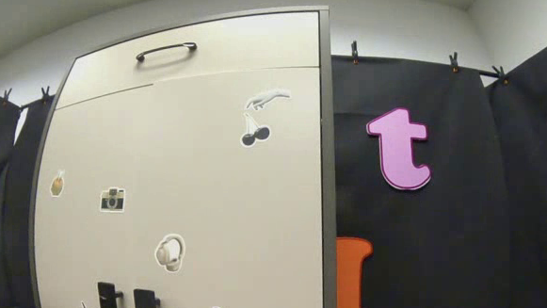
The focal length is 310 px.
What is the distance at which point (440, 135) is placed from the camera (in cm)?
85.2

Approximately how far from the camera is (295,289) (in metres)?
0.33

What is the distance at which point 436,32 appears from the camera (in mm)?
1808

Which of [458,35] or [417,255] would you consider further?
[458,35]

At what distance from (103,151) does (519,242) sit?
1.12m

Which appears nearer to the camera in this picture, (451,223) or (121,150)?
(121,150)

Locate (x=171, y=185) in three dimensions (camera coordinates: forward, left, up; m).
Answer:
(0.422, 0.150, -0.046)

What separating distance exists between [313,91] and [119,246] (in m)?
0.41

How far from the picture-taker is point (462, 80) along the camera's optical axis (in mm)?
932

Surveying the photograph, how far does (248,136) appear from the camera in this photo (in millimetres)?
419

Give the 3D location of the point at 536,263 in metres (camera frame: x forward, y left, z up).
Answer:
(0.576, -0.778, -0.321)

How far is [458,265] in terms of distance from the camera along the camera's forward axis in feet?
2.21

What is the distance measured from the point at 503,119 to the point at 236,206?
3.248 feet

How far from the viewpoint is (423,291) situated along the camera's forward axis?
2.177 feet

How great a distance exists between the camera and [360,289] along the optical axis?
694 millimetres

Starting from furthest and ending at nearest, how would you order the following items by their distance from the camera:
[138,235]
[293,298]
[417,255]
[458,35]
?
[458,35]
[417,255]
[138,235]
[293,298]

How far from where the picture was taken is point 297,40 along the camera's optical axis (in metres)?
0.51

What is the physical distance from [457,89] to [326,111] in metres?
0.80

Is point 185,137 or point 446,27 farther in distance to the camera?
point 446,27

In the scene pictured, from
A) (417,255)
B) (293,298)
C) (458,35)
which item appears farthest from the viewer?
(458,35)

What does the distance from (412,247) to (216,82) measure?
678 mm

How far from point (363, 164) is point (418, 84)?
0.41 meters

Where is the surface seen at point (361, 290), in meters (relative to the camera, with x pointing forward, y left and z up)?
(0.693, -0.231, -0.408)
